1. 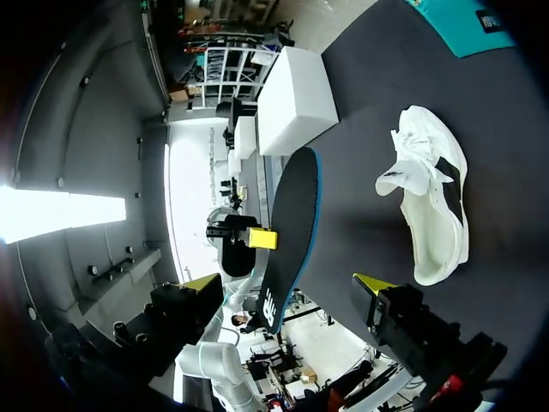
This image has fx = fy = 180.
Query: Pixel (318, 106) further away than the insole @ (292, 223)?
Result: Yes.
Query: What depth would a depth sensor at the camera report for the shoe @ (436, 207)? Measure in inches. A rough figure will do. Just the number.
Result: 7
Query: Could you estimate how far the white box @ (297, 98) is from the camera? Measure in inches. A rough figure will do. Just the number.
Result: 16
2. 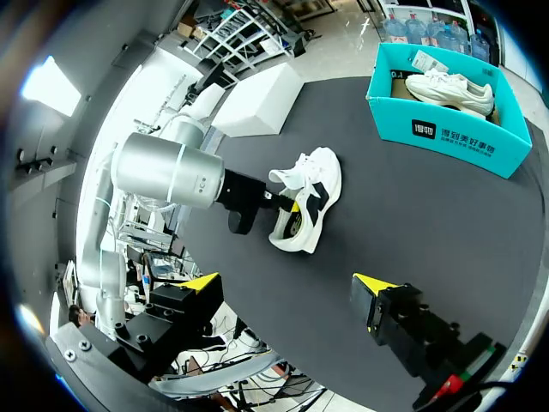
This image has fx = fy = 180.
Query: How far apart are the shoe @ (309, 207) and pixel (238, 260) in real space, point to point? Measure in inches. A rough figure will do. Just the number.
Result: 14
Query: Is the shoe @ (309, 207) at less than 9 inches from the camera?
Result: No.
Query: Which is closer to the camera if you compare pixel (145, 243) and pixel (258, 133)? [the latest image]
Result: pixel (258, 133)
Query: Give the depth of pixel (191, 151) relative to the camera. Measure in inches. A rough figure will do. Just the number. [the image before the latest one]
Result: 157
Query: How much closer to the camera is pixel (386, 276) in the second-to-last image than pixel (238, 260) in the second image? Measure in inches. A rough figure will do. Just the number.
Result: 9
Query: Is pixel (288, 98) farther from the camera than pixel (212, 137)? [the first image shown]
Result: No.
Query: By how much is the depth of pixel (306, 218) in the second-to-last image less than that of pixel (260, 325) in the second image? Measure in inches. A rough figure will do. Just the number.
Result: 12
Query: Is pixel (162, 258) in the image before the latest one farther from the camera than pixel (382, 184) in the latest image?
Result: Yes.
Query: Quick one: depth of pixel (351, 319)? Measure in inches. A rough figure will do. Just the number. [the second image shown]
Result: 14
